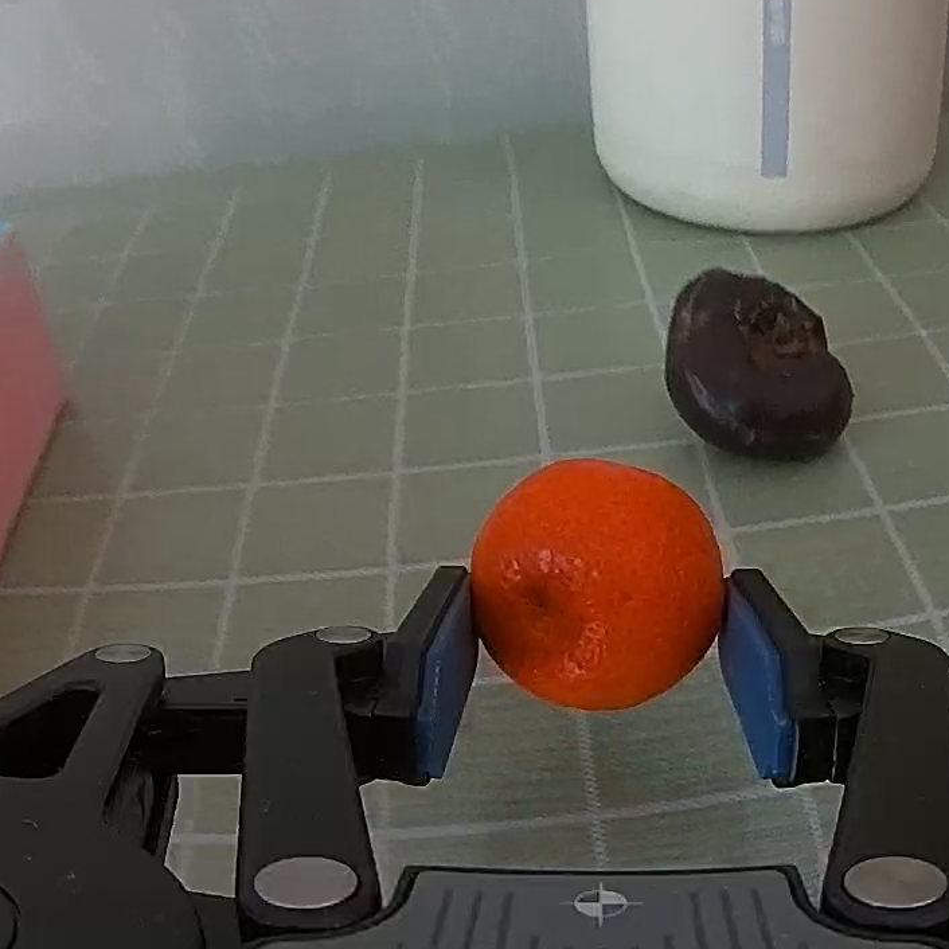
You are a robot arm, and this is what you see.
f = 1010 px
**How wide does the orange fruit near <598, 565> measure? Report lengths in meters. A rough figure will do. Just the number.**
0.03

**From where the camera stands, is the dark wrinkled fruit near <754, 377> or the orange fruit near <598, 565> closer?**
orange fruit

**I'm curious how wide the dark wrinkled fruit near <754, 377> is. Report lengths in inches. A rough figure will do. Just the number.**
2

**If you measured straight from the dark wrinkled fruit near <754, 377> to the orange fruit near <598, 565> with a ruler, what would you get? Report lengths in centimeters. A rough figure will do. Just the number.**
11

